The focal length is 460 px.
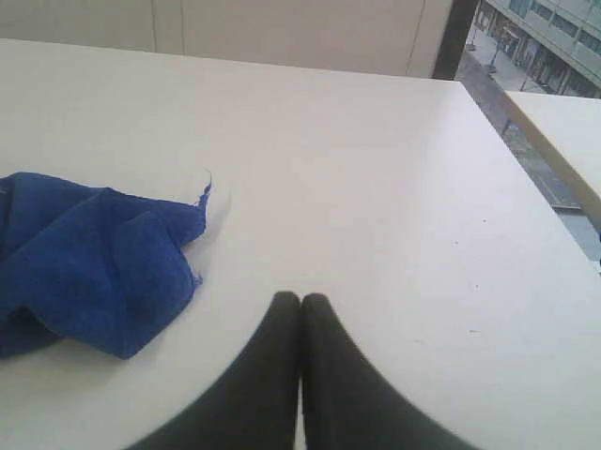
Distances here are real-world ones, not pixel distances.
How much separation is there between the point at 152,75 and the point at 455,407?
553 millimetres

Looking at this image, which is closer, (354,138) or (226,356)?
(226,356)

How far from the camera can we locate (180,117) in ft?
1.786

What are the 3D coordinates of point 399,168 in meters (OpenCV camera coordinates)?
(0.108, -0.039, 0.498)

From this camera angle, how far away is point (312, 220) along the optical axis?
16.11 inches

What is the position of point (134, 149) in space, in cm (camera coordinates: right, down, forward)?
(-16.9, -5.7, 47.8)

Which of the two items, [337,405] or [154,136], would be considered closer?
[337,405]

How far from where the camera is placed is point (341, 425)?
64mm

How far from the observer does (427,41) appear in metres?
1.077

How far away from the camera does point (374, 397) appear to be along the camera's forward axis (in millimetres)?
72

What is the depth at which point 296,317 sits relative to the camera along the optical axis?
0.100 meters

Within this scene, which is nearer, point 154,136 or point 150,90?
point 154,136

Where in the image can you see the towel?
(89,258)

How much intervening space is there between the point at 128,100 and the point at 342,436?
22.57 inches

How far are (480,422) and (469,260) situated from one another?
0.474 ft

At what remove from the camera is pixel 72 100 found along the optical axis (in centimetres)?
55.3

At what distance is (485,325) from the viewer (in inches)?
13.07

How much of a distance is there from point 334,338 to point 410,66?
1112 mm
